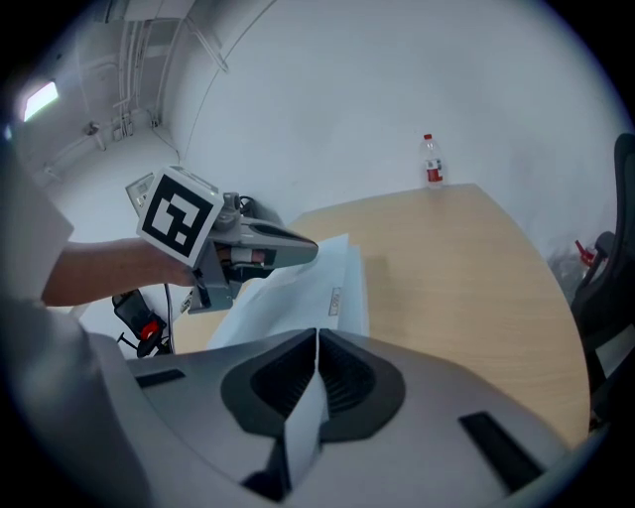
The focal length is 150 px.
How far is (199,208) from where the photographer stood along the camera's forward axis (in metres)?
0.089

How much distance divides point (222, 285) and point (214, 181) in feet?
5.883

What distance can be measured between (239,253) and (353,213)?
1.867 feet

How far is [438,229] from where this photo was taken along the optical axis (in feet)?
1.029

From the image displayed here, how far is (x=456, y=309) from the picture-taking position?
0.520ft

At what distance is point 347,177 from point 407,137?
35.0cm

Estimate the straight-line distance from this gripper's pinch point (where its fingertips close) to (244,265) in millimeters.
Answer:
92

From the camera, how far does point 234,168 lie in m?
1.084

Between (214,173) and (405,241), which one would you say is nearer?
(405,241)

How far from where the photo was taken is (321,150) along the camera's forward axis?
71.1cm

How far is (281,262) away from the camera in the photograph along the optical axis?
0.164 metres

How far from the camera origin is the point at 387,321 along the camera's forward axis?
194mm

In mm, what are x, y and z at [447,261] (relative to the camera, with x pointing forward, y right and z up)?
(229, 235, -15)

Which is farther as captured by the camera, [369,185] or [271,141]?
[271,141]

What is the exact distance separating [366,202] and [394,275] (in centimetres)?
52.5

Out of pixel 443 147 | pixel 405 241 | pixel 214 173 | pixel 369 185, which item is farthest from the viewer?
pixel 214 173

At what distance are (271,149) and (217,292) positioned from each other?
1020mm

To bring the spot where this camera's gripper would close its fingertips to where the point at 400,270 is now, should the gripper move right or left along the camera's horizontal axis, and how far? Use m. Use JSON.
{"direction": "right", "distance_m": 0.158}

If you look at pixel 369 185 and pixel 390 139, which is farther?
pixel 369 185

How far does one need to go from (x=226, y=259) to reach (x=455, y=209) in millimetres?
558

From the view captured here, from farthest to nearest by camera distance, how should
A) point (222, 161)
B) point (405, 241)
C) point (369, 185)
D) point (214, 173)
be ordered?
point (214, 173), point (222, 161), point (369, 185), point (405, 241)

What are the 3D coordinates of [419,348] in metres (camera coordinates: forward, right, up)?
(0.145, 0.119, -0.116)

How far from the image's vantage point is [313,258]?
191 millimetres

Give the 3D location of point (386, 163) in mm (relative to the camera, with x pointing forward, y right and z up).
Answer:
(610, 306, 424)

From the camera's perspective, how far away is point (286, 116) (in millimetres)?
657

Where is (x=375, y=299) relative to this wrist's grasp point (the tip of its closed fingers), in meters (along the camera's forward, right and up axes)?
(0.129, 0.097, -0.023)

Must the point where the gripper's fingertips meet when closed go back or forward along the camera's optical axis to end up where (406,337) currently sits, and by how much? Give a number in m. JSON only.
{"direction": "forward", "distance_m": 0.058}
